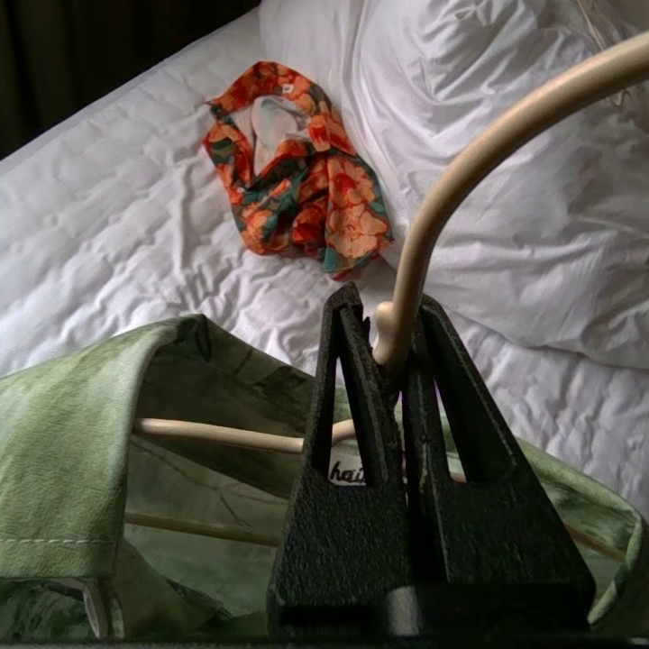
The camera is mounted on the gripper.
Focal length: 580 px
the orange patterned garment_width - 22.2 centimeters
